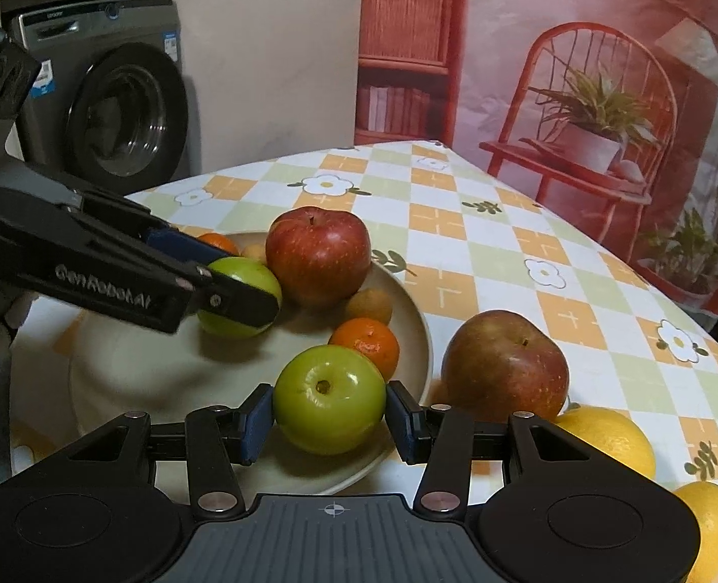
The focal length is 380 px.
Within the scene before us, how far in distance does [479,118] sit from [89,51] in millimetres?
921

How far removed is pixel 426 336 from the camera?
0.193m

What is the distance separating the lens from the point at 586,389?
208 mm

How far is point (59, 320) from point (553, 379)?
304 mm

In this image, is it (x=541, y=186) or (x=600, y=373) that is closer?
(x=600, y=373)

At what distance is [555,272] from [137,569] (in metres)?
0.350

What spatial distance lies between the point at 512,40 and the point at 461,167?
1.223 feet

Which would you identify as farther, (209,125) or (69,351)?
(209,125)

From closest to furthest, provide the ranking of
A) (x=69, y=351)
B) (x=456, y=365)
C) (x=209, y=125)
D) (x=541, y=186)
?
1. (x=456, y=365)
2. (x=69, y=351)
3. (x=541, y=186)
4. (x=209, y=125)

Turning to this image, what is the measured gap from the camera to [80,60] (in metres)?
0.580

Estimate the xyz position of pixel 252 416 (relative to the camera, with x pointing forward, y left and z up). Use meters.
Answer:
(0.104, 0.031, -0.037)

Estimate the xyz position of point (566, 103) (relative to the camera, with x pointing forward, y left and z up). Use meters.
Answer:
(0.629, -0.437, 0.389)

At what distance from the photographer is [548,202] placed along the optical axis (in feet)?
2.537

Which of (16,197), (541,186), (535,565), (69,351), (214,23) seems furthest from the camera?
(214,23)

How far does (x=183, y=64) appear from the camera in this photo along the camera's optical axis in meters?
0.974

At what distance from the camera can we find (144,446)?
6.9cm

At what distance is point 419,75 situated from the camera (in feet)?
2.181

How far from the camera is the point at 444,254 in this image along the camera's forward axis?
0.309 m

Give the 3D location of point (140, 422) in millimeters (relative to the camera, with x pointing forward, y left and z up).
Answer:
(77, 53, -32)

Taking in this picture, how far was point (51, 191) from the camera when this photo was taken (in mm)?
130

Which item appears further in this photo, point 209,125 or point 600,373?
point 209,125

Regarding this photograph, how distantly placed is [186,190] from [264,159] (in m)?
0.863

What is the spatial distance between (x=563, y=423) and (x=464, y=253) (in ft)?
0.626
